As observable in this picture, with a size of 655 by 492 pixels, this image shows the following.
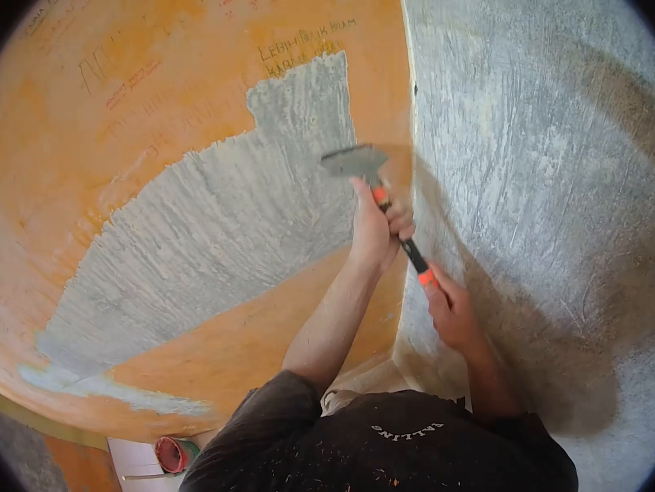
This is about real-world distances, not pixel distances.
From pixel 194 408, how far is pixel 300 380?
2.901 ft

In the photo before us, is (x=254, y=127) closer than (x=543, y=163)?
No

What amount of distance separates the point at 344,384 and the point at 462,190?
1.401m

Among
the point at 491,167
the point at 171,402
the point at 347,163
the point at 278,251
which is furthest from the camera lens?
the point at 171,402

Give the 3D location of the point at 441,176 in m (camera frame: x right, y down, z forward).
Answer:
(0.177, -0.109, 0.353)

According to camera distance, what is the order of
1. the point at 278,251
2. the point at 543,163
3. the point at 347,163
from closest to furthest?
the point at 543,163
the point at 347,163
the point at 278,251

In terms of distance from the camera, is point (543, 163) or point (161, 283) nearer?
point (543, 163)

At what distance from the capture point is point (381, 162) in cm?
34.2

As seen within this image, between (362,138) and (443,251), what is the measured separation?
264 millimetres

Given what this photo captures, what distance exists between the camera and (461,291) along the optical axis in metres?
0.323

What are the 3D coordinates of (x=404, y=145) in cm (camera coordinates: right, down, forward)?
(12.0, -15.8, 36.2)

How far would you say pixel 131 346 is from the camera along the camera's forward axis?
0.412 metres

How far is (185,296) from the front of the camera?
1.289 feet

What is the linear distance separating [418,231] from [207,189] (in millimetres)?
416

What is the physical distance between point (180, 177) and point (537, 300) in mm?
482

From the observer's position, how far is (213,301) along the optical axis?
0.434 meters

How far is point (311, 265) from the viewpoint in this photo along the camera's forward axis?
487 millimetres

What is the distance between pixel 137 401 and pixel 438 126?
1.123 m

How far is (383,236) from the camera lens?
319 mm

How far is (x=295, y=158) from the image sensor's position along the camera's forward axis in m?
0.318

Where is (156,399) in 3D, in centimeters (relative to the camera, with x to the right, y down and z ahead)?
(-62.3, 54.9, 62.7)

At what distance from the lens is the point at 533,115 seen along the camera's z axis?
0.152 m
